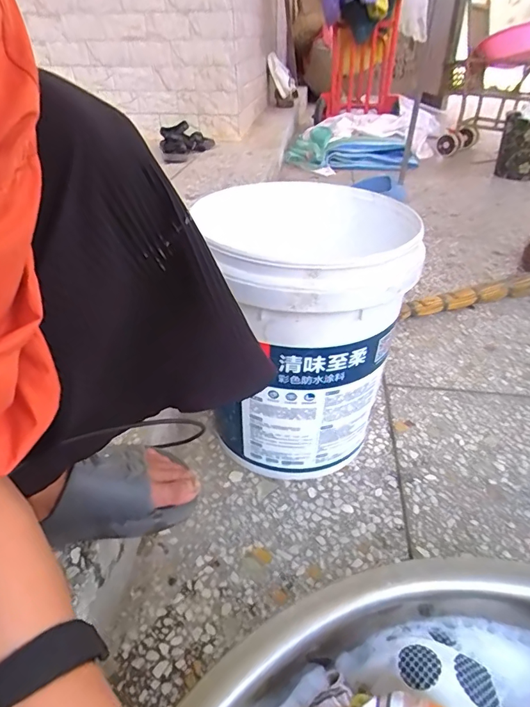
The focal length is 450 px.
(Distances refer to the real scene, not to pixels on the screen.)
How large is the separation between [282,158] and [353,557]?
67.68 inches

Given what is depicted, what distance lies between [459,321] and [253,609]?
783mm

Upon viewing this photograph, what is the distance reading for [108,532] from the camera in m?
0.475

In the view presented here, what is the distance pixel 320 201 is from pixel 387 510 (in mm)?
461

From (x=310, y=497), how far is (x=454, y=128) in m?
1.640

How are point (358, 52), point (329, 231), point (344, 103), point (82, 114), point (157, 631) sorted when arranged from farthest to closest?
point (344, 103) → point (358, 52) → point (329, 231) → point (157, 631) → point (82, 114)

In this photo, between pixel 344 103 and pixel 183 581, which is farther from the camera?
pixel 344 103

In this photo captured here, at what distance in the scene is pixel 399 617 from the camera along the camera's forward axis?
41.2 centimetres

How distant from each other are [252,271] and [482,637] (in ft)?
1.323

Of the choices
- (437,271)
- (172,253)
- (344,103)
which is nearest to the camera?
(172,253)

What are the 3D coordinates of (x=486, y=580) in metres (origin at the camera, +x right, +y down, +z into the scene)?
(0.201, 0.206, 0.409)

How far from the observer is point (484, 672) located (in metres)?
0.377

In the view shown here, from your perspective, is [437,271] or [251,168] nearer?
[437,271]

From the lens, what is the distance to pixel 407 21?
66.87 inches

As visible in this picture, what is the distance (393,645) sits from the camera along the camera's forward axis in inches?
15.65

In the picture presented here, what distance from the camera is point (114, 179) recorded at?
0.830ft

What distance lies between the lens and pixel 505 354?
0.946 metres

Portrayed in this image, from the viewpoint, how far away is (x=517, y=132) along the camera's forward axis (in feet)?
4.449

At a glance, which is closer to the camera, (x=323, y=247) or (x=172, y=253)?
(x=172, y=253)

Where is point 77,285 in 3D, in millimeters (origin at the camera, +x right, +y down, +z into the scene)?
(-116, -42, 277)

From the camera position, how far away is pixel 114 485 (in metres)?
0.460

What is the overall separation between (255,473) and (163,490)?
0.710 ft

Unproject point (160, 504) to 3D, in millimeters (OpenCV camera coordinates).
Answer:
(-113, 164, 489)
